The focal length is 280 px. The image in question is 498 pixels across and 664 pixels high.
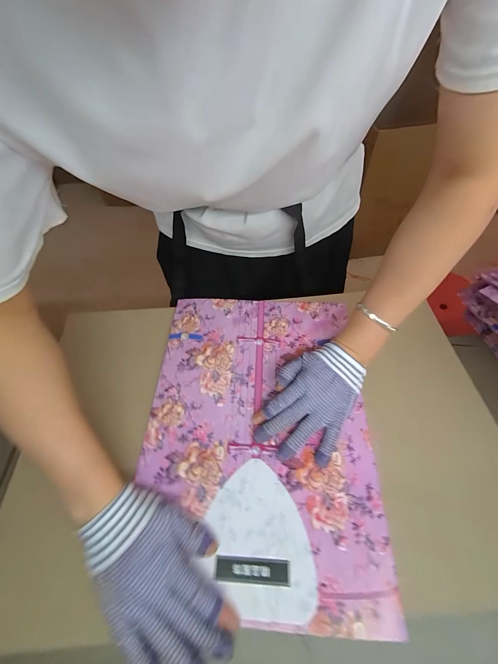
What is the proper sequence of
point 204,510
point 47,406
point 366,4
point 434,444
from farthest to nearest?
point 434,444
point 204,510
point 47,406
point 366,4

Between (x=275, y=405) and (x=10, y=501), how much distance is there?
0.329 metres

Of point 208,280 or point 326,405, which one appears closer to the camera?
point 326,405

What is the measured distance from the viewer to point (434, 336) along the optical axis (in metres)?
0.441

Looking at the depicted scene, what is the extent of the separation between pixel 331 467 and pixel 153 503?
20.2 cm

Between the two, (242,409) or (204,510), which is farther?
(242,409)

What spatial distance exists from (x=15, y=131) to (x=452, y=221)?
0.358 metres

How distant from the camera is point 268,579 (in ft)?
0.899

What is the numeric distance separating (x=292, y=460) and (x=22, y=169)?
14.83 inches

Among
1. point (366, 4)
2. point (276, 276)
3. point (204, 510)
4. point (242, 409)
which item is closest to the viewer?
point (366, 4)

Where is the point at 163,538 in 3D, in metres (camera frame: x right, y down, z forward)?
(-0.083, 0.202, 0.272)

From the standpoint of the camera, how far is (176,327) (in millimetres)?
442

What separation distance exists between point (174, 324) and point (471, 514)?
1.575ft

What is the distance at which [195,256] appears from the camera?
47.5 centimetres

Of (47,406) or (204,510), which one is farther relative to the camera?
(204,510)

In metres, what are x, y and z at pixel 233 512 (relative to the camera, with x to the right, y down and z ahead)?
(-0.017, 0.200, 0.308)

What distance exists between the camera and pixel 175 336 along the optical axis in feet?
1.418

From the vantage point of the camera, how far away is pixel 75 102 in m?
0.161

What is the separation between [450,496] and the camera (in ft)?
1.251

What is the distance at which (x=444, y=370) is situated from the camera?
422 millimetres

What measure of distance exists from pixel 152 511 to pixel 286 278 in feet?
1.332

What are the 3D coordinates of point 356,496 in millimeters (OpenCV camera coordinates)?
(120, 184, 311)

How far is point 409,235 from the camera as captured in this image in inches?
11.67
